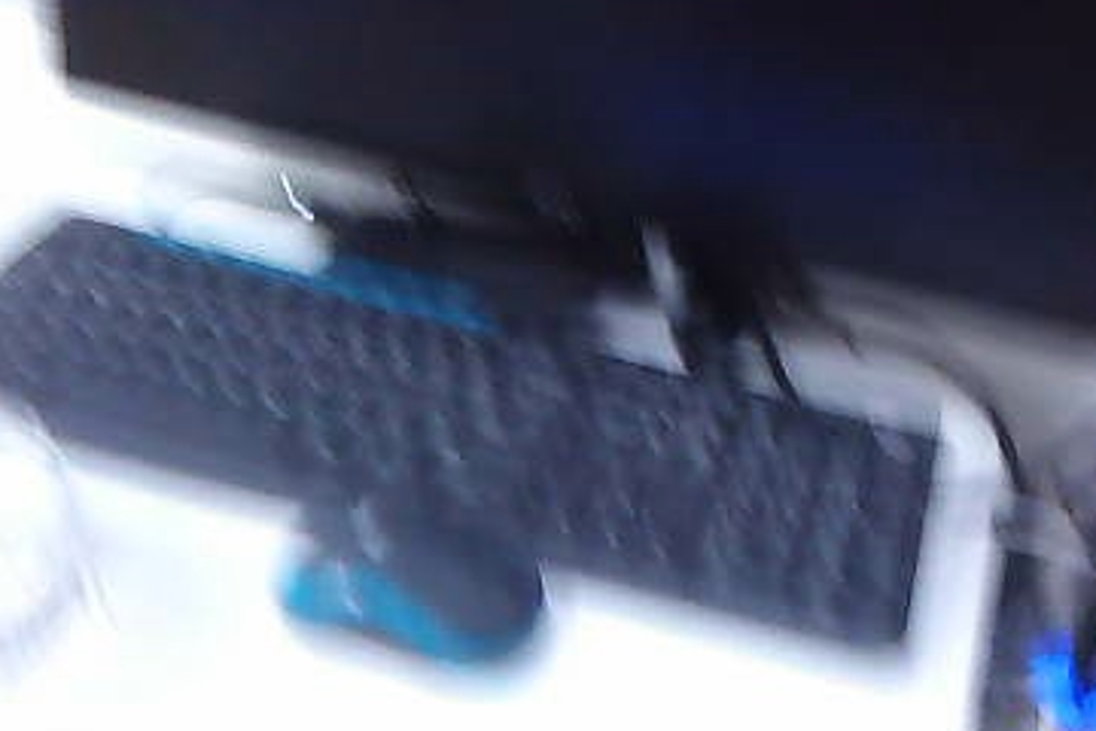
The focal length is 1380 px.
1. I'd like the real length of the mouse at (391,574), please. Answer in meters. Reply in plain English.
Along its longest axis, the mouse at (391,574) measures 0.084 m.
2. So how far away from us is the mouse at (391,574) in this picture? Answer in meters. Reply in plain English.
The distance between the lens and the mouse at (391,574) is 0.473 m.
